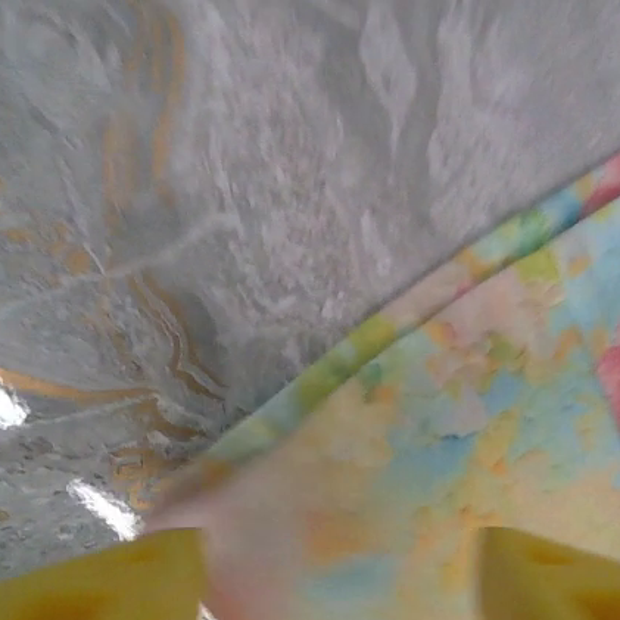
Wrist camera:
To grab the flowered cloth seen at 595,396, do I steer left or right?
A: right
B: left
A
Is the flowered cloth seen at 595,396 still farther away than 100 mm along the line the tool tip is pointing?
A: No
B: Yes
A
